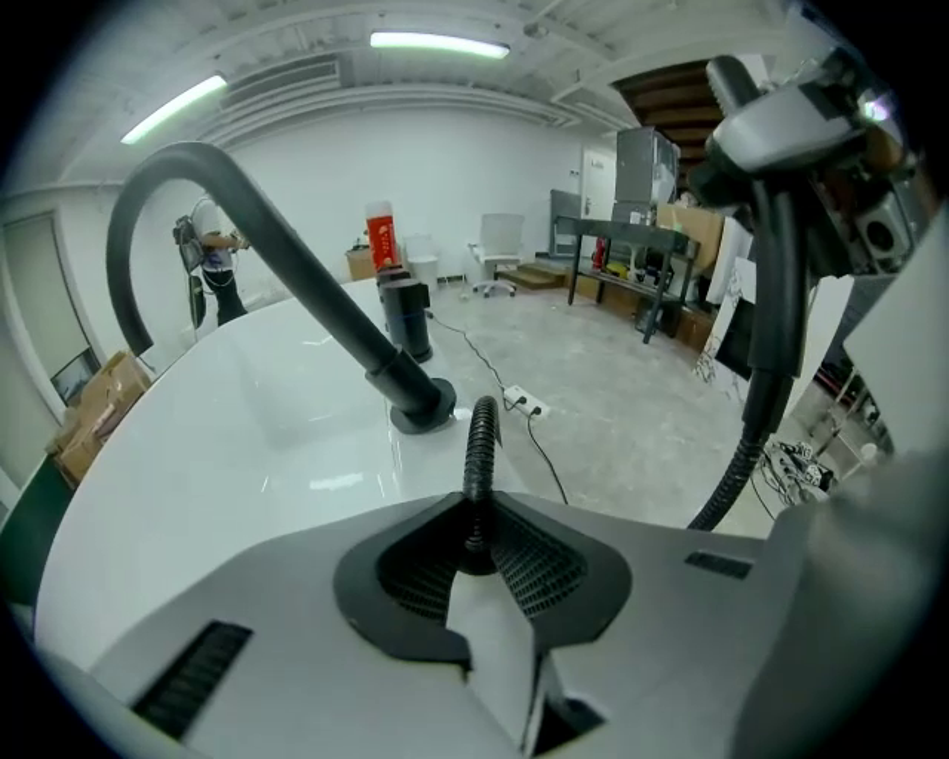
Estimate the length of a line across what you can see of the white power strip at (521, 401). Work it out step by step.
Physical size ≈ 22.3 cm
Endpoints: (505, 391), (545, 416)
Apparent size = √((545 − 505)² + (416 − 391)²) = 47 px
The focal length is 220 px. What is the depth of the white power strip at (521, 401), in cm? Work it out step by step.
Distance from the camera = focal length × physical size ÷ apparent size = 220 × 22.3 ÷ 47 = 104.4 cm
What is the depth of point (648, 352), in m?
1.435
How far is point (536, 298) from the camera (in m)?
2.435
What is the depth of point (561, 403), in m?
1.037
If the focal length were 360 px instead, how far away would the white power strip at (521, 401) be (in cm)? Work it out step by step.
Distance from the camera = focal length × physical size ÷ apparent size = 360 × 22.3 ÷ 47 = 170.8 cm
